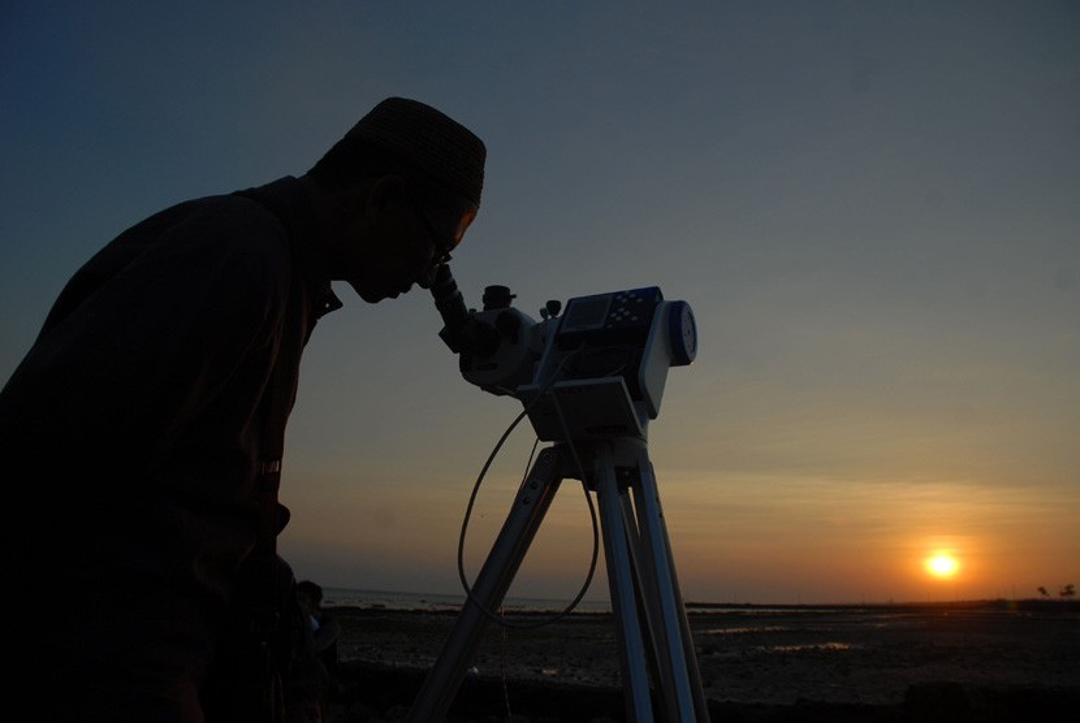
Compute the depth of the black knit cap in camera coordinates. It's 1.388 m away.
Compute the depth of the spot at [216, 247] in camera coordinates. It's 1.120 m away.
Compute the depth of the spot at [177, 343] in camera coordinates. It's 1.059 m away.
Compute the depth of the spot at [122, 424] in camera coordinates. It's 1.035 m away.
Compute the depth of the spot at [120, 424] in camera coordinates. It's 1.034 m away.
Any idea how far the black knit cap at [427, 143] is from the spot at [216, 247]? The distance is about 0.391 m.
Tell me the distance between the spot at [122, 424] and the spot at [177, 343]. I get 0.104 m.
